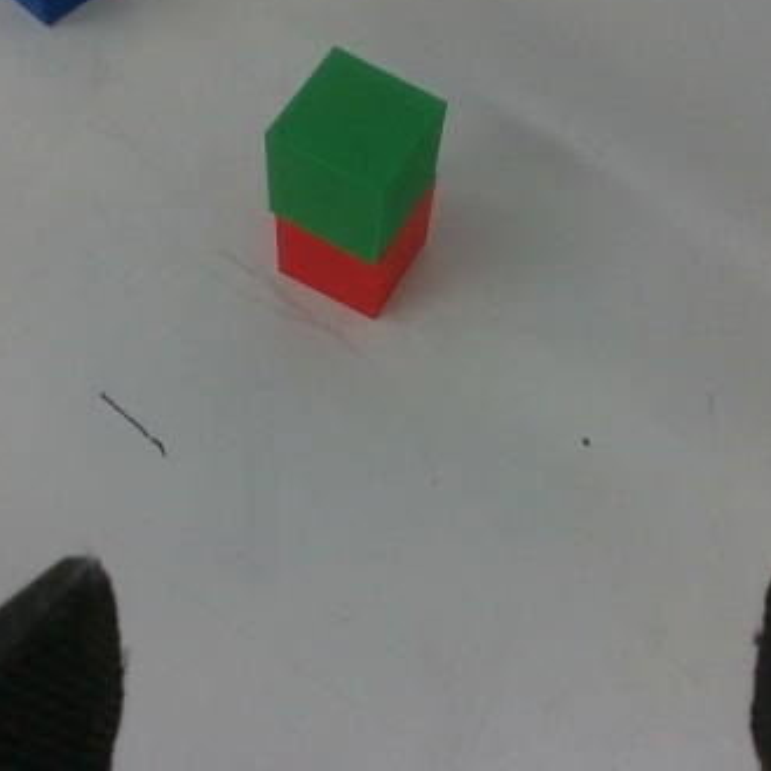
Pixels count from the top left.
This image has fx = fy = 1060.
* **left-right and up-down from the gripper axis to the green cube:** Left 1.7cm, then up 1.5cm
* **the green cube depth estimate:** 39.2cm
